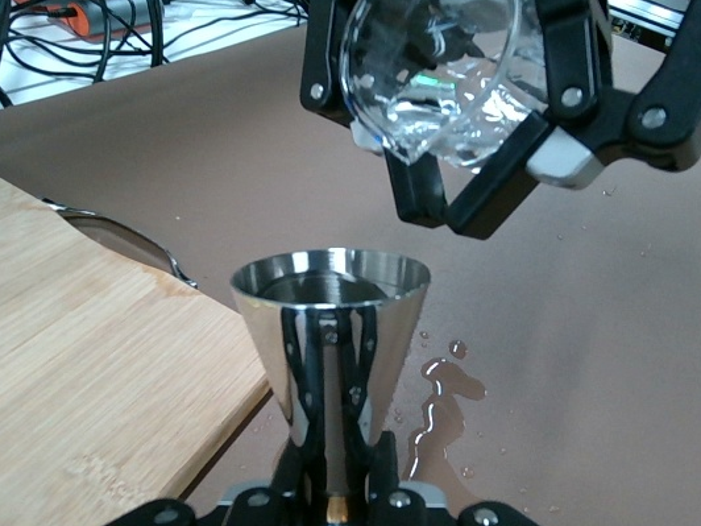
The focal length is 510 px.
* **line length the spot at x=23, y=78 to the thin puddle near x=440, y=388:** 42 centimetres
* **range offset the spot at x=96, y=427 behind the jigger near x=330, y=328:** 10 centimetres
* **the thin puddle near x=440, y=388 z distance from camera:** 27 centimetres
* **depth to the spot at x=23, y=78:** 43 centimetres
